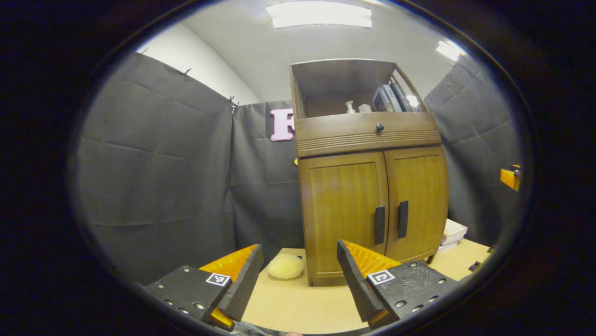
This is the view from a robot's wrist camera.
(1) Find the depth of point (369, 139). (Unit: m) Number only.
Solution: 0.473
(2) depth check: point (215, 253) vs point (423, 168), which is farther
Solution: point (215, 253)
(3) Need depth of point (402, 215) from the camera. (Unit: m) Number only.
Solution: 0.392
